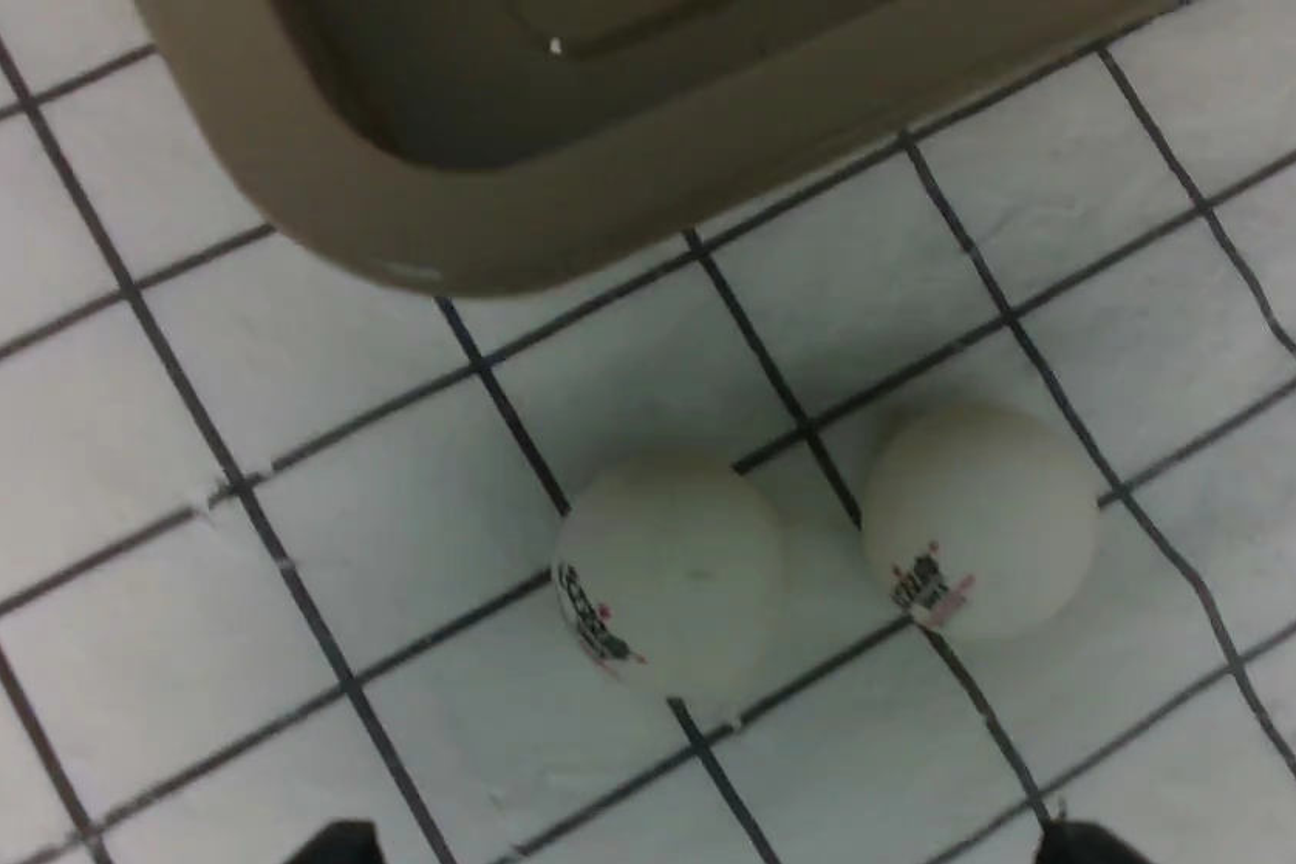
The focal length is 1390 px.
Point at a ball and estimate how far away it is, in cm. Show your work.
Pixel: (984, 484)
Opposite edges: (863, 523), (1097, 523)
Size in pixels = 1097 − 863 = 234 px
Real size ≈ 3.9 cm
Distance = focal length × real size / size in pixels = 1390 × 3.9 / 234 = 23.2 cm
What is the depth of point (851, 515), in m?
0.264
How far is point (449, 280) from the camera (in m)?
0.170
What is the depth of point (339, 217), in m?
0.169
